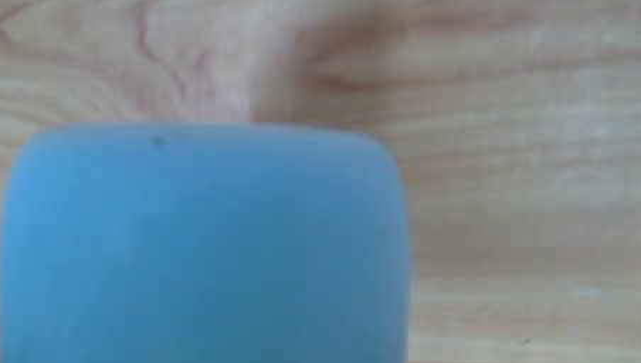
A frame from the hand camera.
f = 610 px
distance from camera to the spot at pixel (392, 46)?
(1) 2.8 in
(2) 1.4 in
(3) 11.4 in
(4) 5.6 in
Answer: 4
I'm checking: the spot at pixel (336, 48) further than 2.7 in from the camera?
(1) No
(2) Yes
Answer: 2
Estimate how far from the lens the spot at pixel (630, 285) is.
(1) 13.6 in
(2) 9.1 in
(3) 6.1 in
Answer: 3
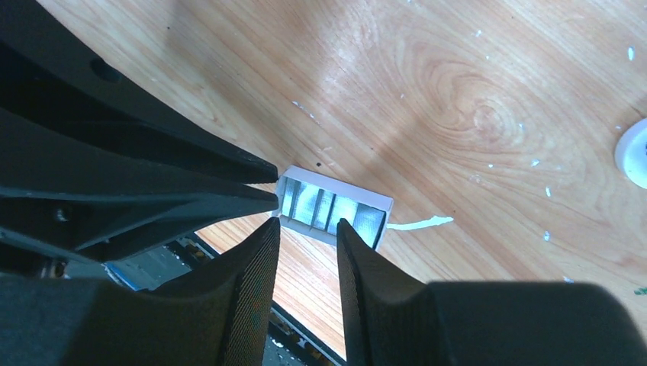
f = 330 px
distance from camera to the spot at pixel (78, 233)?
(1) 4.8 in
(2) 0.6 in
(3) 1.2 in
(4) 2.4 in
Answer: 1
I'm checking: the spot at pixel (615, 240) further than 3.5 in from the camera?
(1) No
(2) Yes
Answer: 2
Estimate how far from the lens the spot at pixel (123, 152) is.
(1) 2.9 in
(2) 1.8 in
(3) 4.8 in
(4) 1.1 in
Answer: 3
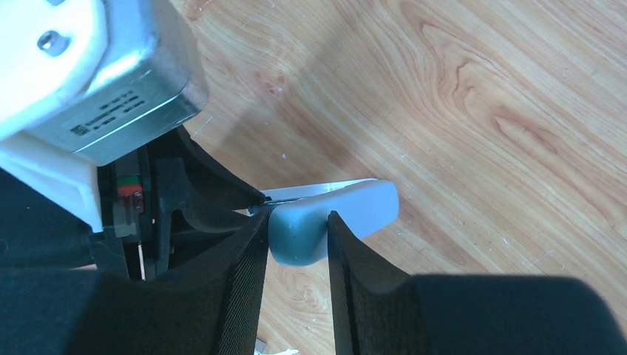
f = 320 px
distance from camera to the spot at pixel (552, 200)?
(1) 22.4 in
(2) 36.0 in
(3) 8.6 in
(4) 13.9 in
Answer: 3
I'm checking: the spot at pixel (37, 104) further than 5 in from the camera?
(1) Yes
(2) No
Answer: 2
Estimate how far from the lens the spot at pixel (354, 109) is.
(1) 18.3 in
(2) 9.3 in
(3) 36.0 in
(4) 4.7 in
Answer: 2
